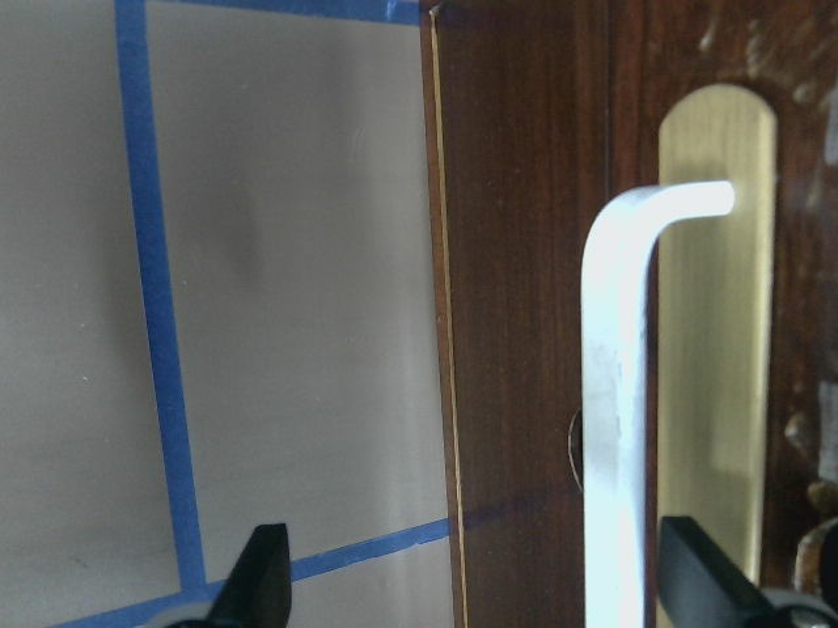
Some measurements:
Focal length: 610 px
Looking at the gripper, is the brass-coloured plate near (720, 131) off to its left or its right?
Right

